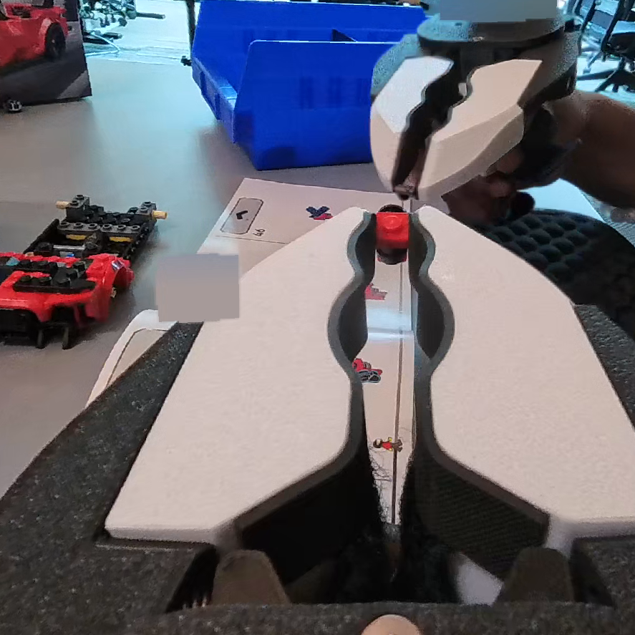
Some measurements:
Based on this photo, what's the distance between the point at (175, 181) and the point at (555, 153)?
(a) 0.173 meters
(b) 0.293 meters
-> b
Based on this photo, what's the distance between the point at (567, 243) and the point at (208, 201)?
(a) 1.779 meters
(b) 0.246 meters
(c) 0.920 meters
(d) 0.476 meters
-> b
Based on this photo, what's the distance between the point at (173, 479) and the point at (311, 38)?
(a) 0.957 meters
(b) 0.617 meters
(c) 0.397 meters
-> b
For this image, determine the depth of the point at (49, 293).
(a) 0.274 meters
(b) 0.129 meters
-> a
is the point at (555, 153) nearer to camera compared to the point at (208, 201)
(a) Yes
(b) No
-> a
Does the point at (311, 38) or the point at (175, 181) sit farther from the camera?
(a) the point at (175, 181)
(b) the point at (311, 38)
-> b
